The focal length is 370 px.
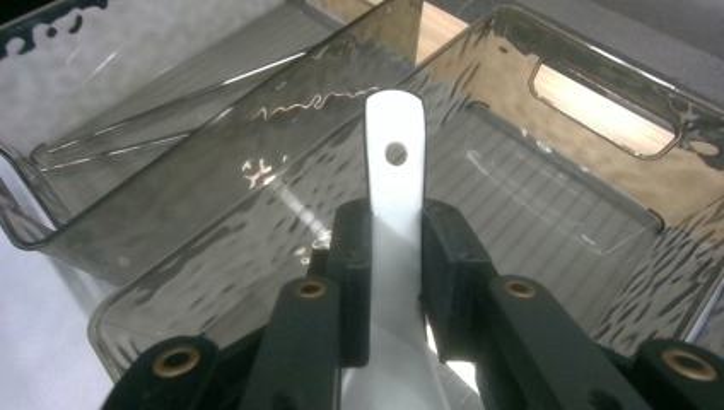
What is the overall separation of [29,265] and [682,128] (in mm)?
375

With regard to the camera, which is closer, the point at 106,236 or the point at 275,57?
the point at 106,236

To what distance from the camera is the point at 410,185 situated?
0.291 feet

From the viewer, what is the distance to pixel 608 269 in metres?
0.214

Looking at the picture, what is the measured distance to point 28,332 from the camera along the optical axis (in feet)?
0.675

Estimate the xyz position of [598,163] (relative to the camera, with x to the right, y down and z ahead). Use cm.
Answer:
(15.2, -2.7, 23.7)

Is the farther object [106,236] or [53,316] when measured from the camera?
[53,316]

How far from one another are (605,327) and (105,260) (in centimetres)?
25.1

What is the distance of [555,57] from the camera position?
8.41 inches

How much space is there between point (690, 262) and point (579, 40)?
0.123m

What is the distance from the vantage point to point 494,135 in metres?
0.261

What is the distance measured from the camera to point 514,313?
0.062 m

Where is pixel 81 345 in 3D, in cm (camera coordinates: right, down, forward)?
(-15.3, 7.7, 20.1)

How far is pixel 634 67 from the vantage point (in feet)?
0.615

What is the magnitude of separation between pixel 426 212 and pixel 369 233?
0.050ft

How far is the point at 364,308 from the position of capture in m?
0.073

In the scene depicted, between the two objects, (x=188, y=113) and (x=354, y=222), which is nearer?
(x=354, y=222)

